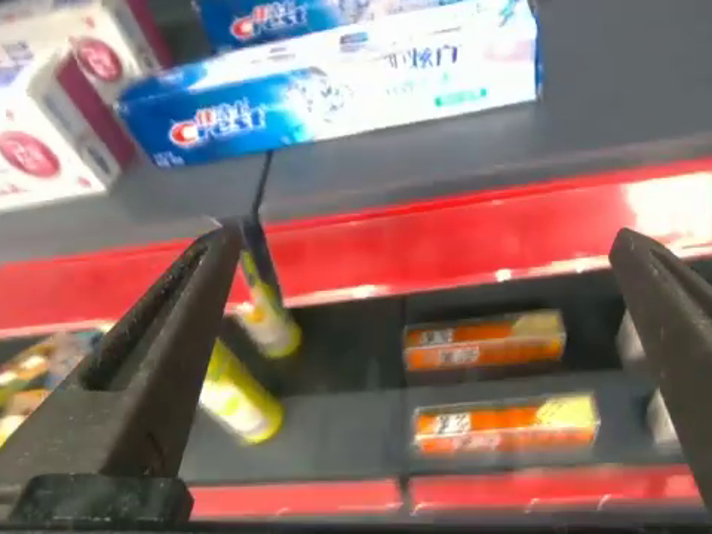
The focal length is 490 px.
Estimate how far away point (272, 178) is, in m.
0.23
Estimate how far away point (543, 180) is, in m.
0.20
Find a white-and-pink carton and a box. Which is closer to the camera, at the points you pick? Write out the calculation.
White-and-pink carton: at (2, 34), depth ≈ 28.4 cm
Box: at (439, 61), depth ≈ 21.8 cm
Depths: 21.8 < 28.4
Answer: box
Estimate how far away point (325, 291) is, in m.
0.23
